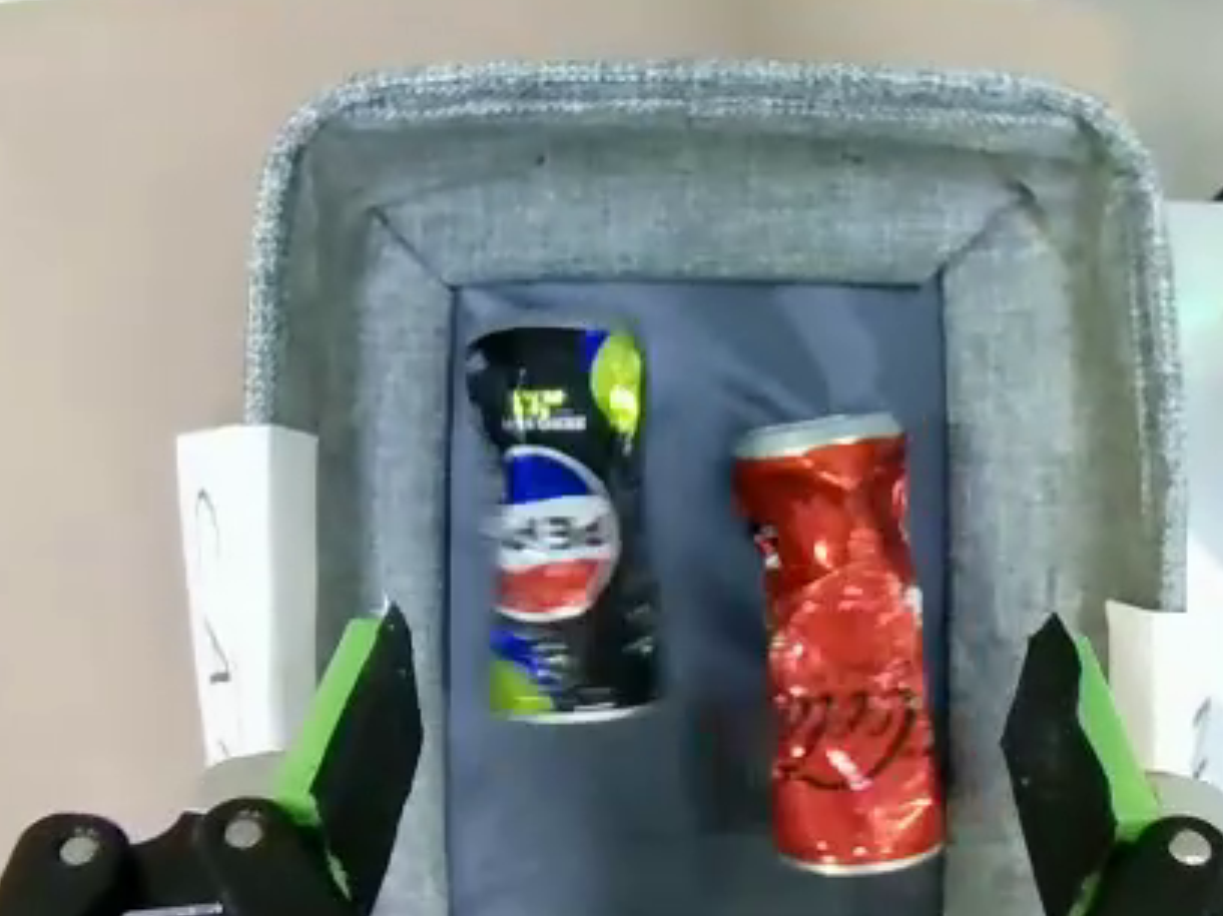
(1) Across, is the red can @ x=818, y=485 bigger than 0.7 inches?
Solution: yes
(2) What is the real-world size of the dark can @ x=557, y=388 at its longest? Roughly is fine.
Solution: Best guess, 4 inches.
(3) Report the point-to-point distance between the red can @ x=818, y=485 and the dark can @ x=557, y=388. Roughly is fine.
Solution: Around 3 inches, point to point.
